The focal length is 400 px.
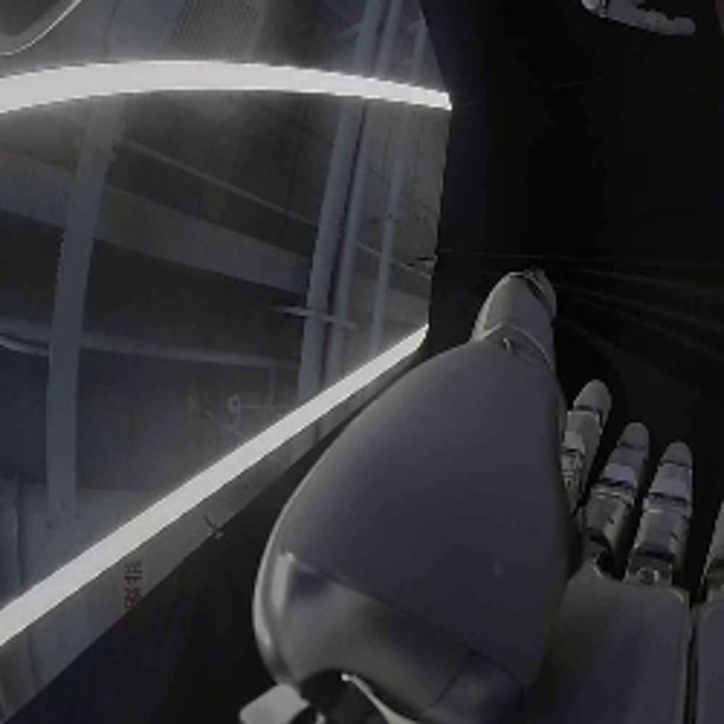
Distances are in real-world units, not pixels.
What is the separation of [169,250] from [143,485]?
98.9 centimetres

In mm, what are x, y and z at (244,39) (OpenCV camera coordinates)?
(-760, -1414, 1968)

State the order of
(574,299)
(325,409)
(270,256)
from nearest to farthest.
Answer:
(574,299), (325,409), (270,256)

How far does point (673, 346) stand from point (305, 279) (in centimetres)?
184.8

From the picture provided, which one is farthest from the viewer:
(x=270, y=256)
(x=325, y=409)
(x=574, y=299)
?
(x=270, y=256)

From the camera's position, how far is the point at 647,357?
763mm

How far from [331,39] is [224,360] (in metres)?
1.73

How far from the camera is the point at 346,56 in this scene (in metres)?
2.36

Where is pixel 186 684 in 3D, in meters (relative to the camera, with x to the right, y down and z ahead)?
(-0.370, 0.492, 0.674)

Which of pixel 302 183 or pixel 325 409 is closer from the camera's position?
pixel 325 409

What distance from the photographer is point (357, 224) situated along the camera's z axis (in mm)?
2163

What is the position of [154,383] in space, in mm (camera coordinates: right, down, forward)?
(-1101, 105, 2021)

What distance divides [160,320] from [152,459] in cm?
58.7

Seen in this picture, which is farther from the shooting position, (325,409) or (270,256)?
(270,256)

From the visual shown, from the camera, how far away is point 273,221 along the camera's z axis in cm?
217.8

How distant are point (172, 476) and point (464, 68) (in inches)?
85.78

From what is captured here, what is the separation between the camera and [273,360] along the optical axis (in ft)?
7.59

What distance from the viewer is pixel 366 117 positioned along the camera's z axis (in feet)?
7.02

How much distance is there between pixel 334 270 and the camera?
2.21m

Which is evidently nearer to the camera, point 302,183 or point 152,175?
point 152,175

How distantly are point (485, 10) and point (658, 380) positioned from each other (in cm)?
119.1

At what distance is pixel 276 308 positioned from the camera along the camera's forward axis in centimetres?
229.0

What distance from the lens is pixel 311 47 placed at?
2.22 m
